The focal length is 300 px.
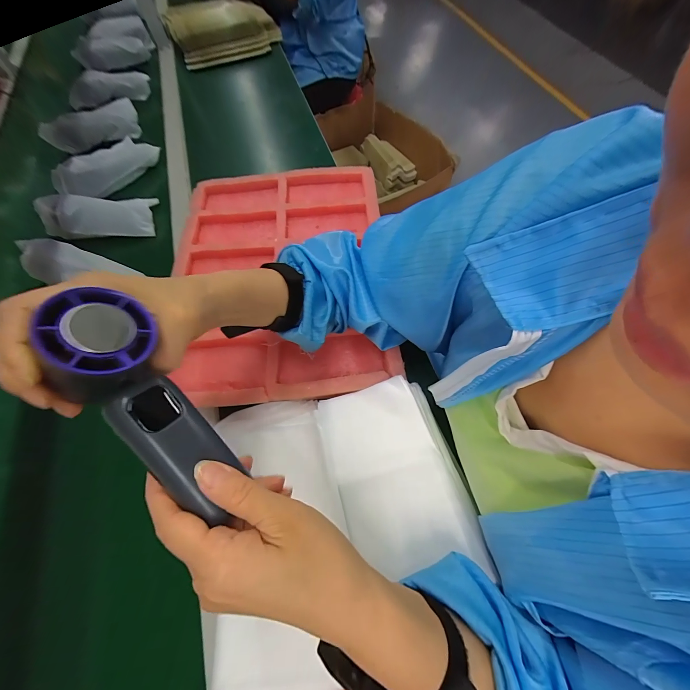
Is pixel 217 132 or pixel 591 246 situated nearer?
pixel 591 246

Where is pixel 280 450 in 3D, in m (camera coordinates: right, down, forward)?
(-0.072, 0.118, 0.333)

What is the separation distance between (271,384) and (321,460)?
0.11 meters

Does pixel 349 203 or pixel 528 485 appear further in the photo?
pixel 349 203

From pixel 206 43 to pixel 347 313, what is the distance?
38.35 inches

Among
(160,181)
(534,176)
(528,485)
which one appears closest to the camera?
(534,176)

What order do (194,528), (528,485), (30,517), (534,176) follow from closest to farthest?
(194,528)
(534,176)
(528,485)
(30,517)

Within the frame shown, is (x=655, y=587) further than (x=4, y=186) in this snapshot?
No

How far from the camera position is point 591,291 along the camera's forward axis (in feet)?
0.56

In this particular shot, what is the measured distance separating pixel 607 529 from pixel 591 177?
19.3 centimetres

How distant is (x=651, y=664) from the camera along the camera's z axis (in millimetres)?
137

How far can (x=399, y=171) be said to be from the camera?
1.15 meters

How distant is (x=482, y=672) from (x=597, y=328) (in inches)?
9.42

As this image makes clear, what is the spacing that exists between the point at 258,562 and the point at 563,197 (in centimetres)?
26.4

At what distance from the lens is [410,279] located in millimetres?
283

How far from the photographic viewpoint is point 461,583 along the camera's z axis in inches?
9.25

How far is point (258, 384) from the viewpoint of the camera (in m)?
0.39

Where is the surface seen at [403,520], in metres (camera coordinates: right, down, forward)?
(0.061, 0.183, 0.310)

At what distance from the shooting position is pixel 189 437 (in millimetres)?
184

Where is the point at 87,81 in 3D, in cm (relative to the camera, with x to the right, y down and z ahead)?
(-58.8, -60.3, 68.1)

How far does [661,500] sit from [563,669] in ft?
0.48

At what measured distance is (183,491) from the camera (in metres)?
0.17

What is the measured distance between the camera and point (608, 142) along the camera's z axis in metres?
0.16
